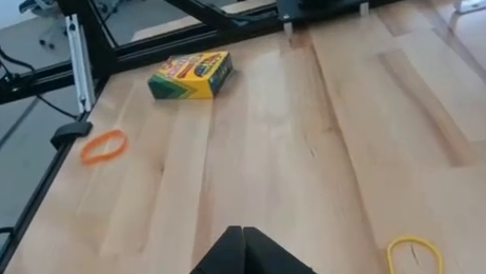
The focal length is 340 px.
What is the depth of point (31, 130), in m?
2.25
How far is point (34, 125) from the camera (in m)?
2.29
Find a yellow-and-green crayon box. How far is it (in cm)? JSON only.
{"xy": [190, 77], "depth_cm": 44.1}
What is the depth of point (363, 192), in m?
0.27
